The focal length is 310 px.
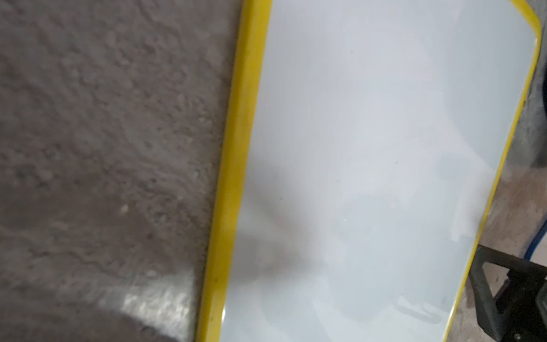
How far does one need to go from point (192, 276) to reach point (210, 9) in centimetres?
6.3

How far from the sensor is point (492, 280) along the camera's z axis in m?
0.24

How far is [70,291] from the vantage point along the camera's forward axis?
68mm

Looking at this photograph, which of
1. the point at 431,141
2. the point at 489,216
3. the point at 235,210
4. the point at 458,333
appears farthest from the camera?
the point at 458,333

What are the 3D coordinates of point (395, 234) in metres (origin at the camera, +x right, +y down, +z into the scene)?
(0.057, 0.028, 0.144)

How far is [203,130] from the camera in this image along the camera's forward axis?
0.253 ft

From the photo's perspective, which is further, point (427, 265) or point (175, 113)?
point (427, 265)

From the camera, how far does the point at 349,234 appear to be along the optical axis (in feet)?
0.40

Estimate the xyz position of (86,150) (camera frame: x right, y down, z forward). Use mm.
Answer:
(-38, -4, 64)

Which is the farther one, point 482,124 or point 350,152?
point 482,124

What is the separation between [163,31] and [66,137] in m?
0.03

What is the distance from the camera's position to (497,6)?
15.0cm

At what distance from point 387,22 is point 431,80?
0.128 ft

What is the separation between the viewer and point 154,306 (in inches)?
3.19

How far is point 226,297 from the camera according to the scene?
93mm

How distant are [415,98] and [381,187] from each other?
36 millimetres

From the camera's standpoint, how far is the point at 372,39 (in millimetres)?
100

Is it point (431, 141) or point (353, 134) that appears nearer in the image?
point (353, 134)

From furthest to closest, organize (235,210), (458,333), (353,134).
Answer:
1. (458,333)
2. (353,134)
3. (235,210)

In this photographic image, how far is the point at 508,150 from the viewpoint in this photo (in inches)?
8.58

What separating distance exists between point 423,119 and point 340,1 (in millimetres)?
66

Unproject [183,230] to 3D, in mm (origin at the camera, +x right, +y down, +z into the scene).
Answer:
(-23, 15, 81)
